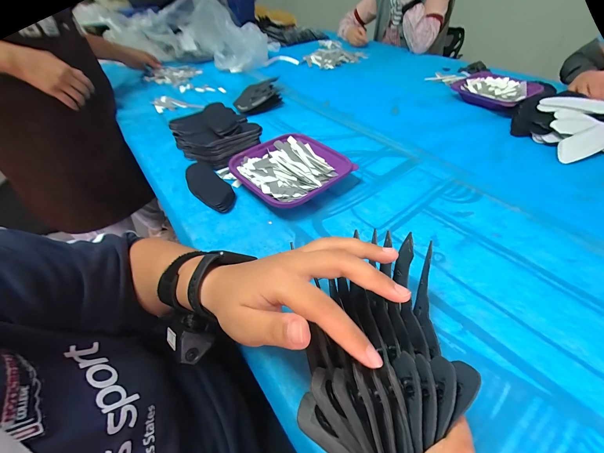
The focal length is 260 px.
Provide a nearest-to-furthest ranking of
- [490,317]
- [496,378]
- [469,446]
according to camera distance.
[469,446]
[496,378]
[490,317]

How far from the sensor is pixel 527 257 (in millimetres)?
372

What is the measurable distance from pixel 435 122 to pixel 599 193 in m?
0.363

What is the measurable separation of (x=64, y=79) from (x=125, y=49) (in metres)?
0.513

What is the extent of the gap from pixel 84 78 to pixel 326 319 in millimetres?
828

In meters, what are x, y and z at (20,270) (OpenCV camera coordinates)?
(-0.229, 0.036, 0.209)

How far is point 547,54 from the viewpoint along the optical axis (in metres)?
1.457

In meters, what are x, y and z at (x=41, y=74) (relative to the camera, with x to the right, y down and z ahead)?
(-0.559, -0.326, 0.552)

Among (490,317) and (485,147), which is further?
(485,147)

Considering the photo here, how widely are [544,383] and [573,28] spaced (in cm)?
201.2

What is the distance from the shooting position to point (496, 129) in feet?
2.146

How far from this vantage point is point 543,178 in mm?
503

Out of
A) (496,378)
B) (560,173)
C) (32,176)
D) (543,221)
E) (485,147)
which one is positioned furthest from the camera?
(32,176)

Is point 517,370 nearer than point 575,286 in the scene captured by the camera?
Yes

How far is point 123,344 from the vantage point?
10.72 inches

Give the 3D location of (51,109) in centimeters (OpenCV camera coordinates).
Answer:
(-60.0, -28.0, 61.6)

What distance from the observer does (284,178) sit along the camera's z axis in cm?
47.1

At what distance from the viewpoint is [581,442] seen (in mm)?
230

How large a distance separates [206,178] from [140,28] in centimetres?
91.9

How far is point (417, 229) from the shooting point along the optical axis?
0.415 meters

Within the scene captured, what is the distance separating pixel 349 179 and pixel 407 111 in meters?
0.420

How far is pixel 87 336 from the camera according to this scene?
0.239 m
